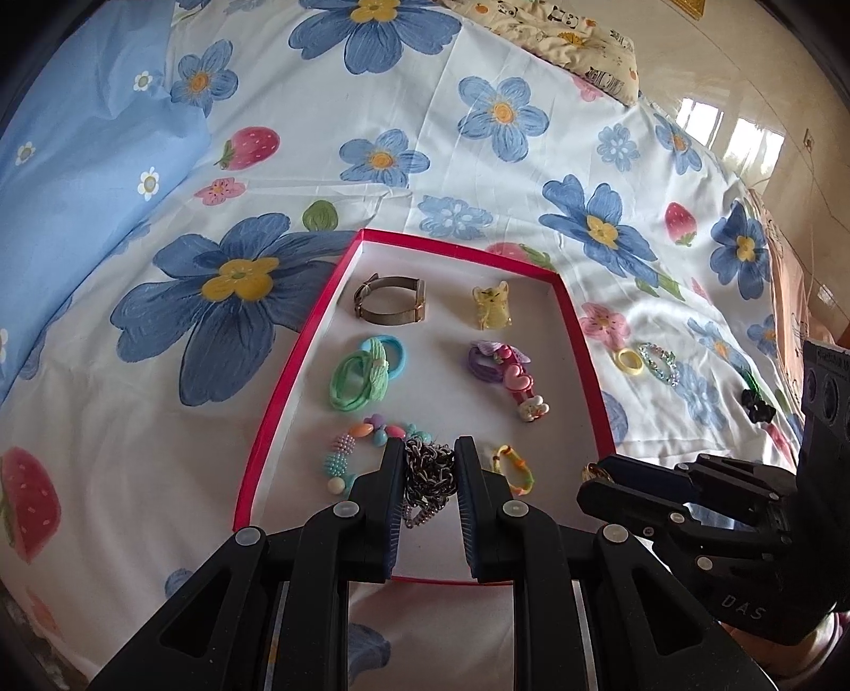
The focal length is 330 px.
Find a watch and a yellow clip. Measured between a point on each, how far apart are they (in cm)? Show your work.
Watch: at (390, 300), depth ≈ 27.6 cm
Yellow clip: at (491, 309), depth ≈ 27.1 cm
Gap across the image ≈ 8.6 cm
Depth gap = 27.6 - 27.1 = 0.5 cm
Straight-line distance = sqrt(gap across the image^2 + depth gap^2) = sqrt(8.6^2 + 0.5^2) = 8.6 cm
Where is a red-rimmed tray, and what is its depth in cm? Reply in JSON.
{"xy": [298, 352], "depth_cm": 19.5}
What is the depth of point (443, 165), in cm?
48.0
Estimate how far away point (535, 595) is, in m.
0.050
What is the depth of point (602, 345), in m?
0.335
